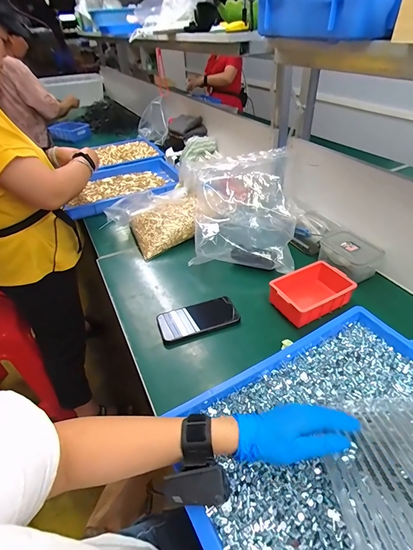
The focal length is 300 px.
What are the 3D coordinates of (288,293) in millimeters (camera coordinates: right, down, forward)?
(175, 40, 651)

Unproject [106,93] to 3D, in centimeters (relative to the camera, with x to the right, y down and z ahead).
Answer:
(-77.9, -141.9, 236.9)

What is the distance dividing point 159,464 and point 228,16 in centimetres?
104.4

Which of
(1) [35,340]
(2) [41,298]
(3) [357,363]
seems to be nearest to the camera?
(3) [357,363]

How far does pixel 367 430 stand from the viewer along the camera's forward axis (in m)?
0.394

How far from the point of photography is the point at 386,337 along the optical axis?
53.8 centimetres

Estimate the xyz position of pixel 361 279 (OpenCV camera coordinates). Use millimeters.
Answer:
(353, 10, 690)

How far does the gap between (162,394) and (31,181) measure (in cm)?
59.9

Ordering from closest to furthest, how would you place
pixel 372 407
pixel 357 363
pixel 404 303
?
pixel 372 407 → pixel 357 363 → pixel 404 303

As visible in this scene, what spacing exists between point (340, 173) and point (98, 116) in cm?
145.9

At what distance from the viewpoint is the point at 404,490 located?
1.018 ft

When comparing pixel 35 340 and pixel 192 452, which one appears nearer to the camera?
pixel 192 452

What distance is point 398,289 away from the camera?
0.672 m

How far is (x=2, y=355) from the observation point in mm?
1010

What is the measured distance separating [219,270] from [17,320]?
685 mm

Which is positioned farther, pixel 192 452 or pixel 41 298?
pixel 41 298

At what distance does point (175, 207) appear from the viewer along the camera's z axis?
848 millimetres

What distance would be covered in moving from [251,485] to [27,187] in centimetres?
78.5

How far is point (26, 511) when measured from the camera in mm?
249

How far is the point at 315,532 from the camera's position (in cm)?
34.3

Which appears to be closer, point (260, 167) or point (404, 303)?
point (404, 303)

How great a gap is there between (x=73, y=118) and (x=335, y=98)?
1.523 m

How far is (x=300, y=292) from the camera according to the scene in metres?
0.655
